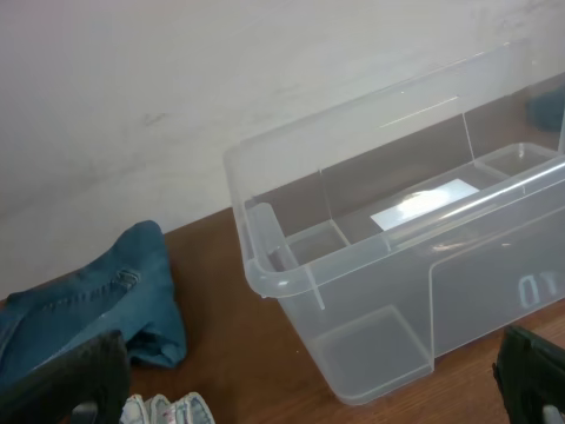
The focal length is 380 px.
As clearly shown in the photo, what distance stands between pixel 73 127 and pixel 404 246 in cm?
51.1

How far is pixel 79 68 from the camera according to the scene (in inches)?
20.58

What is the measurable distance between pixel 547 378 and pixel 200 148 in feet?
1.869

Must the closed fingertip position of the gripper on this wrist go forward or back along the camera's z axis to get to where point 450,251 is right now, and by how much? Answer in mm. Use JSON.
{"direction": "forward", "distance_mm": 132}

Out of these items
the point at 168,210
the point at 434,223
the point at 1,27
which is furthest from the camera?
the point at 168,210

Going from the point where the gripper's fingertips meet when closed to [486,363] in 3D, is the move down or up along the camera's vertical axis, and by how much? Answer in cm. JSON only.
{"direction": "down", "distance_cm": 7.3}

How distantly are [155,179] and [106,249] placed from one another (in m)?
0.140

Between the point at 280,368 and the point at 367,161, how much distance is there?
0.266 meters

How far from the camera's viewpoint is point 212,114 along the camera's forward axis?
0.579 m

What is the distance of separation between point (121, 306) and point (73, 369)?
320 mm

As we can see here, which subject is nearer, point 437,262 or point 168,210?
point 437,262

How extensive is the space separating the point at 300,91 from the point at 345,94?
0.245ft

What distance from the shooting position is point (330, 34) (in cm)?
56.7

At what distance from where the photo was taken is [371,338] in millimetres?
248

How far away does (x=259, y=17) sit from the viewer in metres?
0.539

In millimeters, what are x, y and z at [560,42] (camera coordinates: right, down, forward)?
(298, -182, 381)

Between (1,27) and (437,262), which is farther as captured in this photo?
(1,27)

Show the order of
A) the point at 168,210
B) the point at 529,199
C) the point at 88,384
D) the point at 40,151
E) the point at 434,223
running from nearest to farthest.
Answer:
the point at 88,384, the point at 434,223, the point at 529,199, the point at 40,151, the point at 168,210

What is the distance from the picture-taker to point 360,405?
0.264 metres

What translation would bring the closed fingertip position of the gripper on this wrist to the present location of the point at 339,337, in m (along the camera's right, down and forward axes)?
(0.029, 0.046, 0.147)

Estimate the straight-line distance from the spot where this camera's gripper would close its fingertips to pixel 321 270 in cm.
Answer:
10.8

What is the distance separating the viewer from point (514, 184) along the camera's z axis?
20.6cm

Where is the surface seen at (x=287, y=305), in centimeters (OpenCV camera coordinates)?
(0.3, 5.4, 22.1)

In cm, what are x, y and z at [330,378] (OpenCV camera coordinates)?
(3.4, 11.7, 26.5)

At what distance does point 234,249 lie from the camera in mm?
519

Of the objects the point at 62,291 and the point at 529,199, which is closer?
the point at 529,199

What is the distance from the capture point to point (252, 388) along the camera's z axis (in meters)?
0.311
